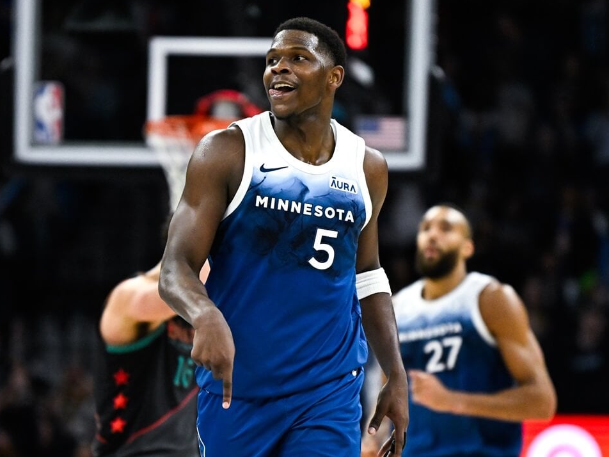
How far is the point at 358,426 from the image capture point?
7.53m

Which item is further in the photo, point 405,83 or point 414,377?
point 405,83

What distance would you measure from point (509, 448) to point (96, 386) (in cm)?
231

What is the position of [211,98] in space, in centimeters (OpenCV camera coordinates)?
(-57, -80, 1488)

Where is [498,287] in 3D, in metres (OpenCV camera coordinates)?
(0.93, 0.28, 11.59)

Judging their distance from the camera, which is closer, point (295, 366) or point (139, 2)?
point (295, 366)

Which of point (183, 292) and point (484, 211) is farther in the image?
point (484, 211)

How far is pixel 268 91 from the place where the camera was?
23.6 ft

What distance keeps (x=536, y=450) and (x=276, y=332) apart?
26.8 ft

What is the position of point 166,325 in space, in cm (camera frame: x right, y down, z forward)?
(-57, 40, 999)

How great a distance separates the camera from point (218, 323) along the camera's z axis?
6.26 metres

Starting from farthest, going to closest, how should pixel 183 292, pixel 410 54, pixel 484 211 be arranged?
pixel 484 211, pixel 410 54, pixel 183 292

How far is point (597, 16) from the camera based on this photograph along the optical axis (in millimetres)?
26961

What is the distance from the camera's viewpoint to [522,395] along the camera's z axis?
11108mm

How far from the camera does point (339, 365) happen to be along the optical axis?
288 inches

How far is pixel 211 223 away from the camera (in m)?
6.87

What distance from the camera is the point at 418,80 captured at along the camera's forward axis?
14815mm

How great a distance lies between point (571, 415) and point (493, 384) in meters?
8.46

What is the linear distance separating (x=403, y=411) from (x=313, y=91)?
3.42ft

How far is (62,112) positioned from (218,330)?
961cm

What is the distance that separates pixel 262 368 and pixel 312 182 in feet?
1.88

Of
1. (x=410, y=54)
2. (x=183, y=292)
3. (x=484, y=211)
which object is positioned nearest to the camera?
(x=183, y=292)

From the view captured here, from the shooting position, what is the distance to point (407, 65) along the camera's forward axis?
14940mm
